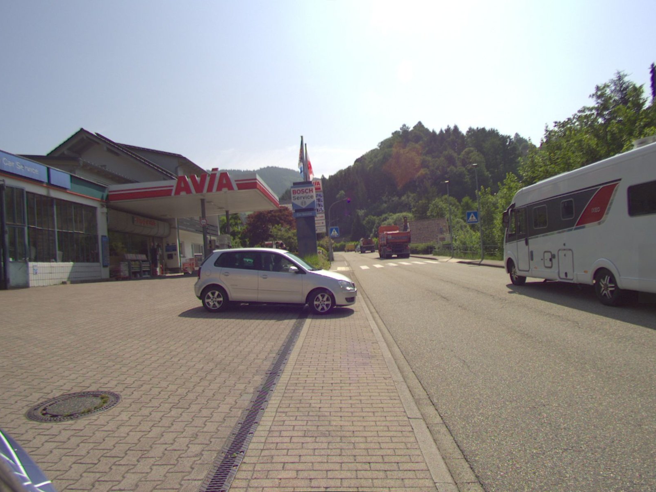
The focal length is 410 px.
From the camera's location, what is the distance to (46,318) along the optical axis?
834 centimetres

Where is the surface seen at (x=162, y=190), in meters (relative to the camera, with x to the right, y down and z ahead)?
(-8.53, -2.81, 21.28)

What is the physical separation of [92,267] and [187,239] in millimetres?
14763

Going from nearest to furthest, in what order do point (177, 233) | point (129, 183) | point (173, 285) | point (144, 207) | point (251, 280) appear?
point (251, 280)
point (173, 285)
point (144, 207)
point (129, 183)
point (177, 233)

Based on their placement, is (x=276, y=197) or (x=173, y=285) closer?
(x=173, y=285)

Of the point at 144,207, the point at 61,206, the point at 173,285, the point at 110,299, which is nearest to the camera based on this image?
the point at 110,299

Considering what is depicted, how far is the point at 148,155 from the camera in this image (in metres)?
31.2

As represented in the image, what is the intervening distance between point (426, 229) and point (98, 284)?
48532mm

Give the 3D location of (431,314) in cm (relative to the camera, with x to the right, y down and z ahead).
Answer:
(221, 142, 872)

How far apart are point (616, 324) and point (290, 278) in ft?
19.9

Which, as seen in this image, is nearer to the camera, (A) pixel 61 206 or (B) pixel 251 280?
(B) pixel 251 280

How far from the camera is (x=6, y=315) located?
860 cm

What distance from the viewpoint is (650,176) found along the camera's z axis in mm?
6511

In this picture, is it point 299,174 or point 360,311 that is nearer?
point 360,311

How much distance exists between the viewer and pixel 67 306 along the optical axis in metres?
10.1

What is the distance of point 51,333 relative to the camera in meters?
6.90

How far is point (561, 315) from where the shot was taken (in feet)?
23.3

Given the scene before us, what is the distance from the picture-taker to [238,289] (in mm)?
9292

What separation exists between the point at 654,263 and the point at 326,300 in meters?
6.03

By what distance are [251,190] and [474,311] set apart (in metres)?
15.1

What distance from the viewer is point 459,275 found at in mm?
16850

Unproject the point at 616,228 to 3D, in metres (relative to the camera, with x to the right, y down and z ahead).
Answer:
(5.27, -0.31, 7.40)

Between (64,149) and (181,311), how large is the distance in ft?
81.5
